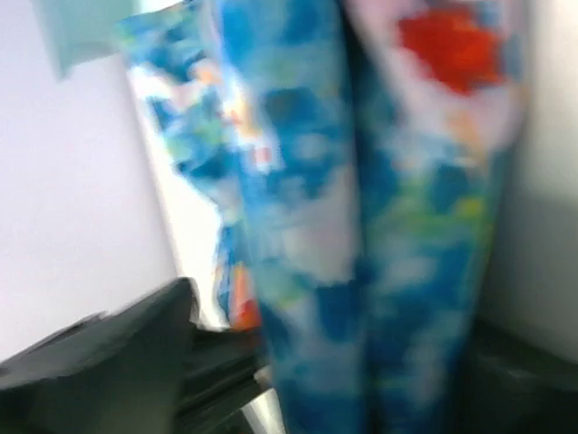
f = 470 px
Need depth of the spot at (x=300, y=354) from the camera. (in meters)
about 0.091 m
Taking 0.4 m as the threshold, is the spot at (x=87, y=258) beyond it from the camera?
yes
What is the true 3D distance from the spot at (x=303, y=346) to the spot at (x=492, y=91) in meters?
about 0.056 m
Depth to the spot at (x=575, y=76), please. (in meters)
about 0.073 m
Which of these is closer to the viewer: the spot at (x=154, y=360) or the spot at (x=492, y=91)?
the spot at (x=492, y=91)
